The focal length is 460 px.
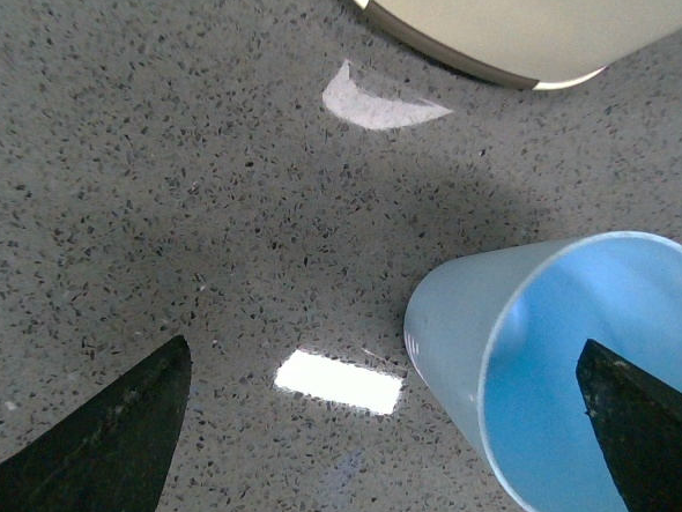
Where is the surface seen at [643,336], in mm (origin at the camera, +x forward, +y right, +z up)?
(144, 95, -26)

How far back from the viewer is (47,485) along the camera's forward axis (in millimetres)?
59

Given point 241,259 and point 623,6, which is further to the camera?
point 241,259

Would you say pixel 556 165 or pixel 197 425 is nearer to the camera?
pixel 197 425

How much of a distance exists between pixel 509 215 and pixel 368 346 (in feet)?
0.274

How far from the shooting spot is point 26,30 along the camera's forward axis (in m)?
0.159

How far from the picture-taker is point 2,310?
0.158m

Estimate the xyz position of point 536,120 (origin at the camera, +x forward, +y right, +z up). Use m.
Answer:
(0.204, 0.086, 0.059)

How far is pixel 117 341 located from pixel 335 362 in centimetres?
8.3

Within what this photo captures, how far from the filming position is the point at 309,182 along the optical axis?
18.1cm

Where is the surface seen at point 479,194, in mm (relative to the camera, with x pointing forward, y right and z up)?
(198, 59, 26)

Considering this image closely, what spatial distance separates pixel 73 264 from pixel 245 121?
3.19 inches

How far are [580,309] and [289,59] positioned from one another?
0.142m

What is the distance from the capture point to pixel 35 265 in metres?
0.160

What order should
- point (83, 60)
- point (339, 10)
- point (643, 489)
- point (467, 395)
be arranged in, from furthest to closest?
point (339, 10) > point (83, 60) > point (467, 395) > point (643, 489)

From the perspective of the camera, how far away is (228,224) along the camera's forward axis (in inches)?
6.87

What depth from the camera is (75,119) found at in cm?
16.3

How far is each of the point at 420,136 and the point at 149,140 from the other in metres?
0.105

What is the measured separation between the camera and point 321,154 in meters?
0.182

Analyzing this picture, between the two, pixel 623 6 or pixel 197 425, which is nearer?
pixel 623 6

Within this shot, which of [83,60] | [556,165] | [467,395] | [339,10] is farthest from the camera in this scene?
[556,165]

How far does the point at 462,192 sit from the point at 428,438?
106 mm

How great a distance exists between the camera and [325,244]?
0.183 metres
